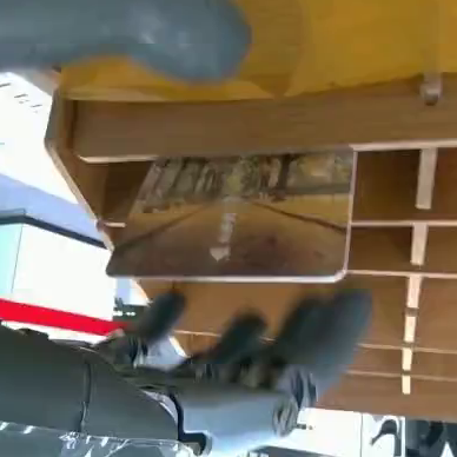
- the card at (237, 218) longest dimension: 0.054 meters
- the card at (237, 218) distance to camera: 0.116 meters
